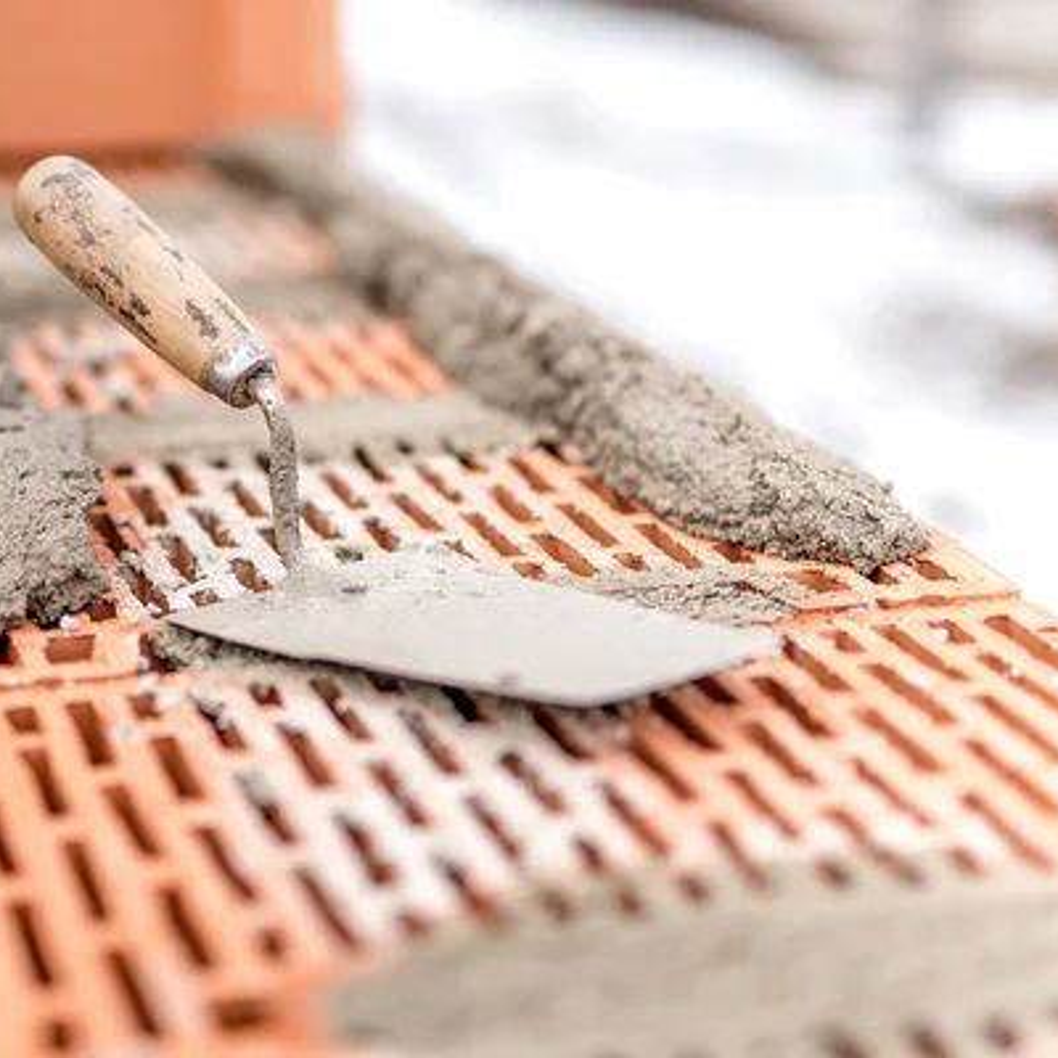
Which is nearer to the camera, would you say: the trowel or the point at (33, 302)?
the trowel
Give me the range from the camera to the point at (892, 808). Round it.
32in
Camera-to-point at (93, 739) range? Round it.
34in
What's the camera's distance to the point at (1001, 662)? Round it.
36in
